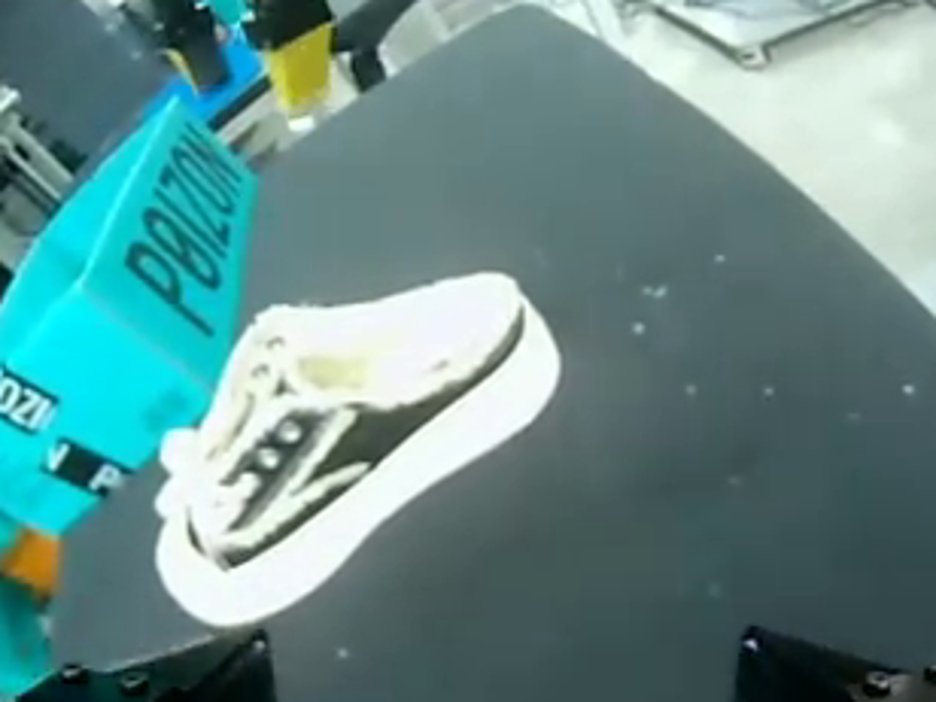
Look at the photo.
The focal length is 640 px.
Query: To move the shoe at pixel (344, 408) onto the spot of the shoebox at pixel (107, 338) by the shortest path, which way does it go in the image, right or left?
Result: left
Query: Suppose you list the objects from nearest to farthest relative to the camera. Is the shoe listed later than the shoebox?
Result: no
Query: Which way does the shoebox slide in the picture if it's pulled away from the shoe, right or left?
Result: left
